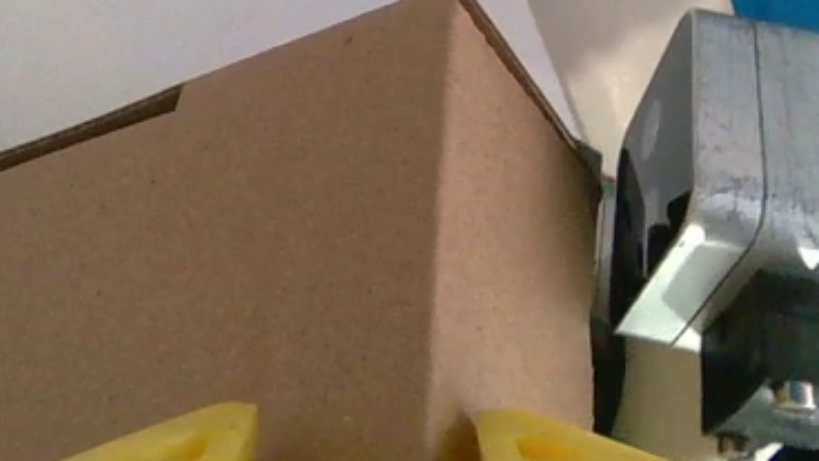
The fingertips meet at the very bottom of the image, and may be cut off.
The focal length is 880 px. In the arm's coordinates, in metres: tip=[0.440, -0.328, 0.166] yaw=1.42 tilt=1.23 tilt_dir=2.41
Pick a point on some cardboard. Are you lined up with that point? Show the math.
Cardboard: pixel (196, 279)
Going straight down, the gripper lands at: (365, 447)
Error right in the image ≈ 0.002 m
Error up in the image ≈ 0.024 m
Image right, in the arm's axes = (cos(yaw), sin(yaw)) = (cos(1.42), sin(1.42)) = (0.150, 0.989)
Image up, in the arm's axes = (-sin(yaw), cos(yaw)) = (-0.989, 0.150)
Move = error right × image right + error up × image up = 0.002 × (0.150, 0.989) + 0.024 × (-0.989, 0.150) = (-0.023, 0.006) m
New position = tip + move = (0.440, -0.328) + (-0.023, 0.006) = (0.417, -0.322) m
Length of the move = √((-0.023)² + 0.006²) = 0.024 m
Lined up (within 0.02 m)? 0.024 ≥ 0.02, so no
